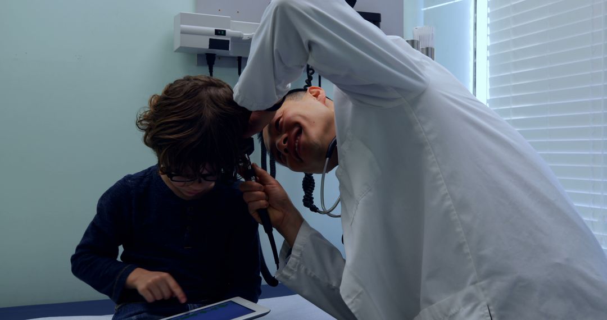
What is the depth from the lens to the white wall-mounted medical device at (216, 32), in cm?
196.5
